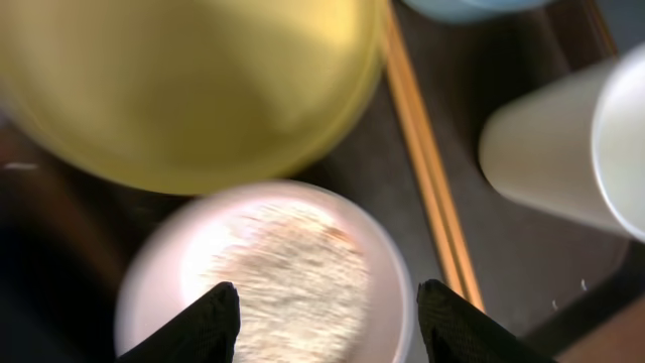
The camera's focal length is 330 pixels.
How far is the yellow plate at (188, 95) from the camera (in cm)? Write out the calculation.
Actual size ≈ 17.0 cm
Opposite edges: (9, 97), (368, 97)
Apparent size = 368 - 9 = 359 px
Depth = focal length * actual size / apparent size = 330 * 17.0 / 359 = 15.6 cm
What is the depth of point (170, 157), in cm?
17.0
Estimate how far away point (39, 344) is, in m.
0.166
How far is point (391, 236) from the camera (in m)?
0.195
